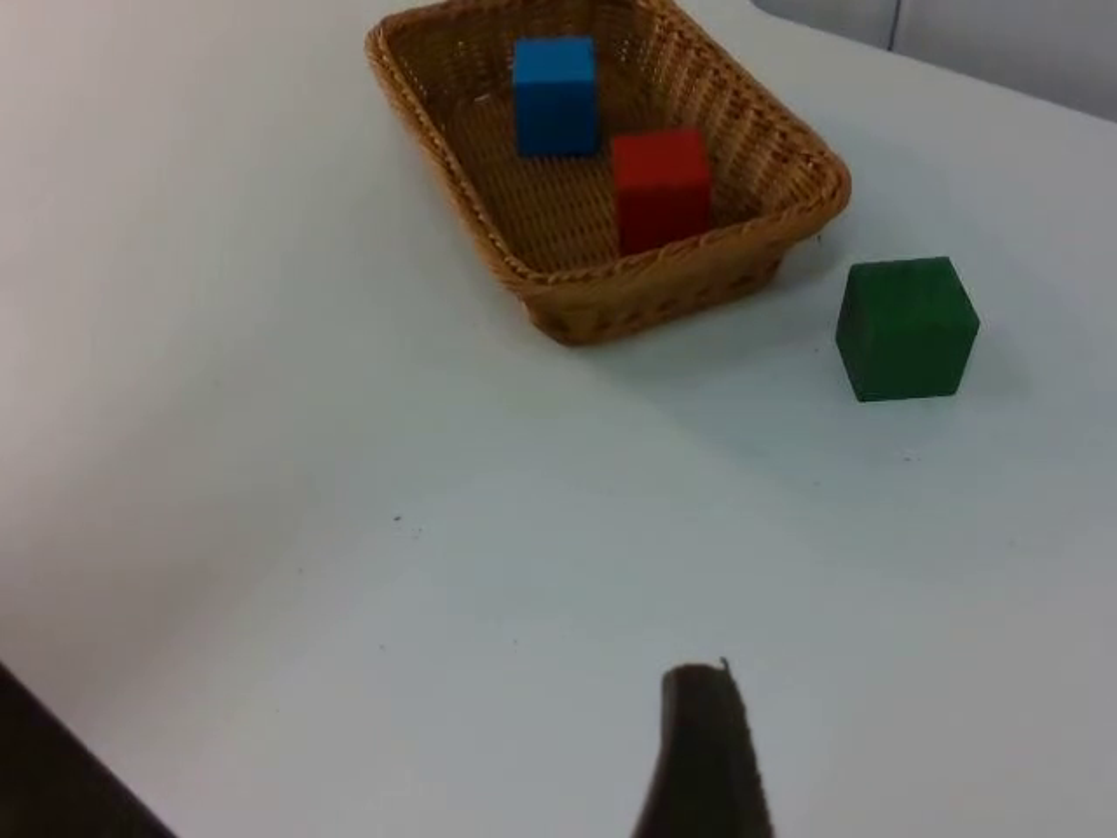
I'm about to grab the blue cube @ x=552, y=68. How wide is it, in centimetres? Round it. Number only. 5
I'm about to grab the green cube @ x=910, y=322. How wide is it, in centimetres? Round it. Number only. 7
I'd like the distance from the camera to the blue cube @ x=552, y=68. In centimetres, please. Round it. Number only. 64
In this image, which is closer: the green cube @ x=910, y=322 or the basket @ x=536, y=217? green cube
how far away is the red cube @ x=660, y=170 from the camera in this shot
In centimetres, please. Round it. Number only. 57
